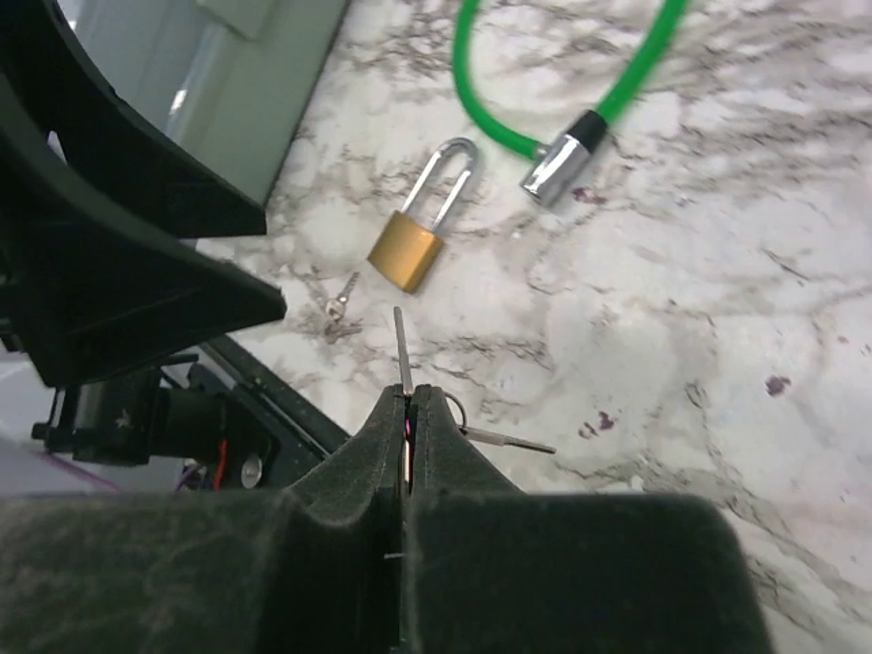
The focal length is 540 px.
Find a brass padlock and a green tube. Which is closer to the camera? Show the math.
Brass padlock: at (403, 252), depth ≈ 38.7 cm
Green tube: at (658, 37), depth ≈ 30.0 cm
Depths: 30.0 < 38.7
Closer: green tube
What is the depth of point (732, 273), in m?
0.252
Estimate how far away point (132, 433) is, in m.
0.418
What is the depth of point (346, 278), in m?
0.450
